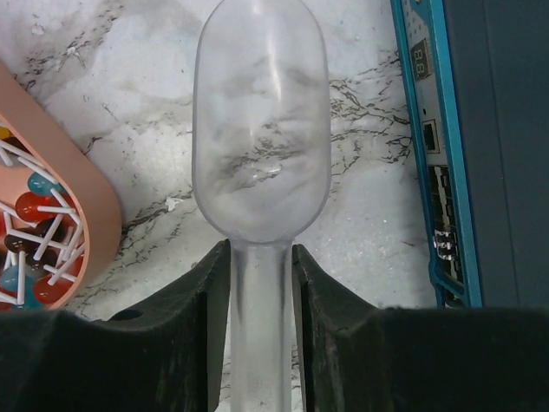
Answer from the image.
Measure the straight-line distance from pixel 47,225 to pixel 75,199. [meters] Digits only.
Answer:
0.044
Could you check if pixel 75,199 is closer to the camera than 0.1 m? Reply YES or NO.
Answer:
NO
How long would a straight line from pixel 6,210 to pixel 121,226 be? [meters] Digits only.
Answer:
0.057
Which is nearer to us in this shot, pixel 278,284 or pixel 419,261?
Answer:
pixel 278,284
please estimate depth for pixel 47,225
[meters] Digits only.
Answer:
0.169
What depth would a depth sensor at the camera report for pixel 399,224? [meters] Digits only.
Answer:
0.189
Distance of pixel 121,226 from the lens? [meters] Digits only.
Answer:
0.187
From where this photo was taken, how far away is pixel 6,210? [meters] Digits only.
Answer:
0.175
